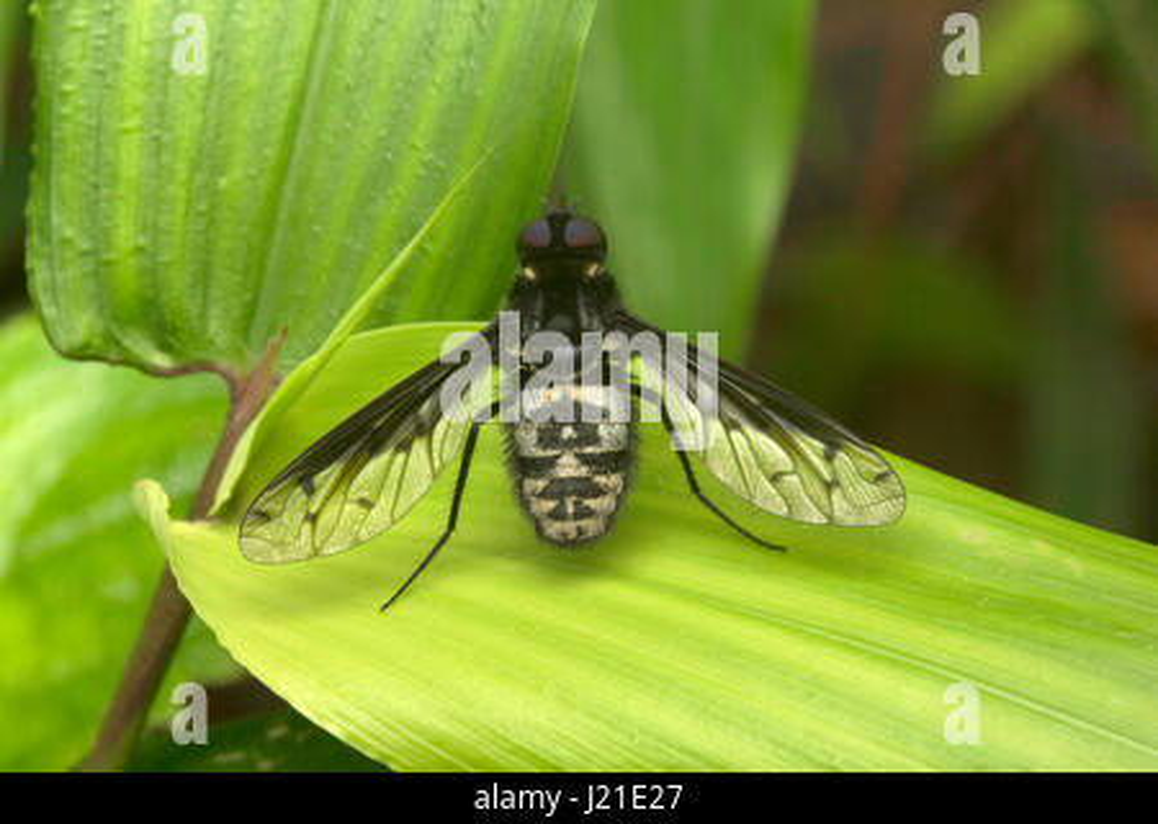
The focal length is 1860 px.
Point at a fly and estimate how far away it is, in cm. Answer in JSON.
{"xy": [569, 426], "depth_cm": 7.4}
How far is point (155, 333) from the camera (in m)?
0.077
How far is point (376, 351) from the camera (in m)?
0.072
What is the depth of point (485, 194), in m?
0.077
